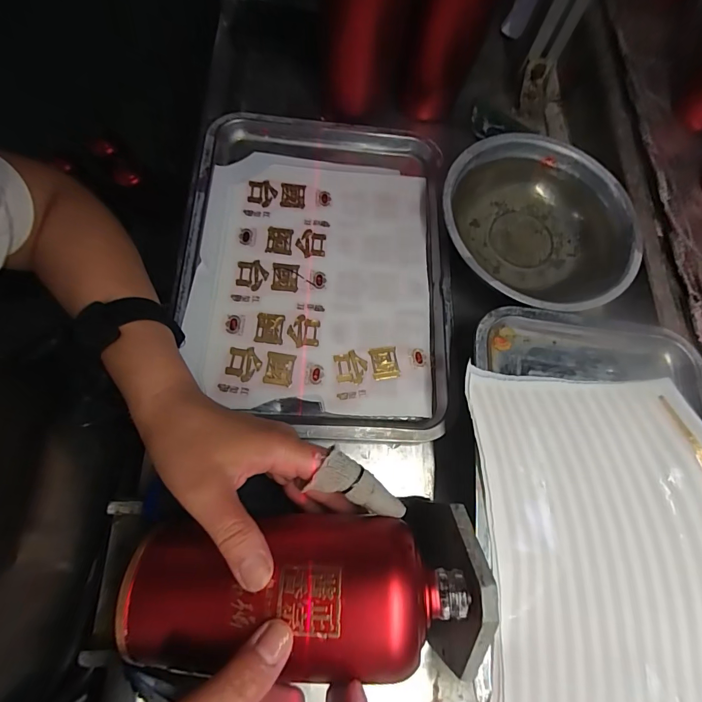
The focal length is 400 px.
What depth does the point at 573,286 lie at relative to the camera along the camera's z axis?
1.376 ft

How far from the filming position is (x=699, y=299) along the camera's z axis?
0.42 m

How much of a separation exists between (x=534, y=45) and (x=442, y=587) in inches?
25.57

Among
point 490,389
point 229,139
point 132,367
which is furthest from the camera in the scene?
point 229,139

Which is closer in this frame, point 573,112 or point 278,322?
point 278,322

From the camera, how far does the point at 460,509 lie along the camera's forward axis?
0.27m

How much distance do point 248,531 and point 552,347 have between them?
0.30 m

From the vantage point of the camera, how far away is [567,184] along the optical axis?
18.07 inches

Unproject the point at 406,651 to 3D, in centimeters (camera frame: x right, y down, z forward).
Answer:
(2.9, 15.9, 21.4)

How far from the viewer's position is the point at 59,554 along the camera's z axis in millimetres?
277

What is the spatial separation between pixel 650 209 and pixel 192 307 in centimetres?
51.5

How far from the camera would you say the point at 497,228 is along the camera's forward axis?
0.44m

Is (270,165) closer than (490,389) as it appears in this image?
No

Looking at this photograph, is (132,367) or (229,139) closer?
(132,367)

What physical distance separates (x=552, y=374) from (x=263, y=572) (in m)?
0.28

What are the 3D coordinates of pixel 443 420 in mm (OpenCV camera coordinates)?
(83, 62, 362)

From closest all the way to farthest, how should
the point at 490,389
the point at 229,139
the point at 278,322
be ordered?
the point at 490,389 < the point at 278,322 < the point at 229,139

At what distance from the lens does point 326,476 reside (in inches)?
9.38

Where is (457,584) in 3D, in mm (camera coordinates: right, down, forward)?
(62, 135, 234)

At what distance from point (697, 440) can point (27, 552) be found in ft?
1.67

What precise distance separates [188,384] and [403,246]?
26.9cm

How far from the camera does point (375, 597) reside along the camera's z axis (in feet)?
0.71

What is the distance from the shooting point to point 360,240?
1.422 ft
